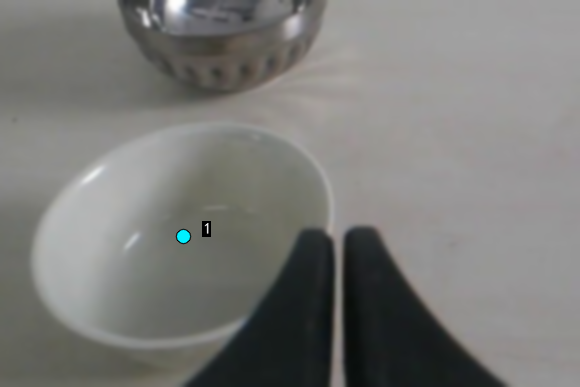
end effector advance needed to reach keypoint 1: 19.5 centimetres
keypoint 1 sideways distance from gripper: left by 8.0 centimetres
